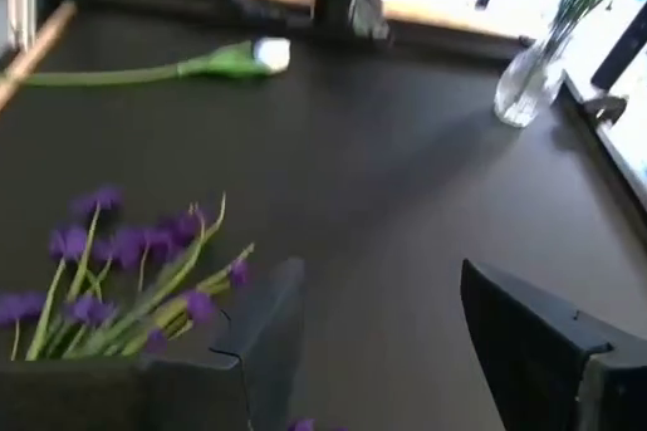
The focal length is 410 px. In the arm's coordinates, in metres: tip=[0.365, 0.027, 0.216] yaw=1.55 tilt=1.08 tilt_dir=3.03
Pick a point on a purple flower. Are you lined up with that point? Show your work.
Purple flower: at (11, 307)
Where the gripper would land if lowered straight down: below the image
Gap right in the image ~ -0.223 m
Gap up in the image ~ 0.076 m
Image right, in the arm's axes = (cos(yaw), sin(yaw)) = (cos(1.55), sin(1.55)) = (0.021, 1.000)
Image up, in the arm's axes = (-sin(yaw), cos(yaw)) = (-1.000, 0.021)
Move = gap right * image right + gap up * image up = -0.223 * (0.021, 1.000) + 0.076 * (-1.000, 0.021) = (-0.081, -0.221) m
Target = tip + move = (0.365, 0.027) + (-0.081, -0.221) = (0.284, -0.194) m
Distance to move = sqrt((-0.081)**2 + (-0.221)**2) = 0.235 m
Lined up (within 0.02 m)? 0.235 >= 0.02, so no
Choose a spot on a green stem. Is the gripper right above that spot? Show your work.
Green stem: at (37, 343)
Where the gripper would land if lowered straight down: below the image
Gap right in the image ~ -0.192 m
Gap up in the image ~ 0.050 m
Image right, in the arm's axes = (cos(yaw), sin(yaw)) = (cos(1.55), sin(1.55)) = (0.021, 1.000)
Image up, in the arm's axes = (-sin(yaw), cos(yaw)) = (-1.000, 0.021)
Move = gap right * image right + gap up * image up = -0.192 * (0.021, 1.000) + 0.050 * (-1.000, 0.021) = (-0.054, -0.191) m
Target = tip + move = (0.365, 0.027) + (-0.054, -0.191) = (0.311, -0.164) m
Distance to move = sqrt((-0.054)**2 + (-0.191)**2) = 0.198 m
Lined up (within 0.02 m)? 0.198 >= 0.02, so no
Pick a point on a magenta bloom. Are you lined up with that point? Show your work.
Magenta bloom: at (103, 199)
Where the gripper would land if lowered straight down: below the image
Gap right in the image ~ -0.203 m
Gap up in the image ~ 0.185 m
Image right, in the arm's axes = (cos(yaw), sin(yaw)) = (cos(1.55), sin(1.55)) = (0.021, 1.000)
Image up, in the arm's axes = (-sin(yaw), cos(yaw)) = (-1.000, 0.021)
Move = gap right * image right + gap up * image up = -0.203 * (0.021, 1.000) + 0.185 * (-1.000, 0.021) = (-0.189, -0.199) m
Target = tip + move = (0.365, 0.027) + (-0.189, -0.199) = (0.176, -0.172) m
Distance to move = sqrt((-0.189)**2 + (-0.199)**2) = 0.274 m
Lined up (within 0.02 m)? 0.274 >= 0.02, so no
